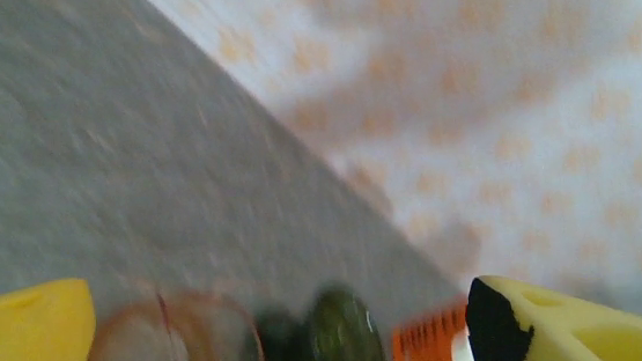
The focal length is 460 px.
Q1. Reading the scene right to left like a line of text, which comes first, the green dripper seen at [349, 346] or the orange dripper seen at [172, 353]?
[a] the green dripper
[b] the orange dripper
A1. [a]

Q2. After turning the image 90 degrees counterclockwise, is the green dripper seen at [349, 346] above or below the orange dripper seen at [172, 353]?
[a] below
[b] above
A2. [b]

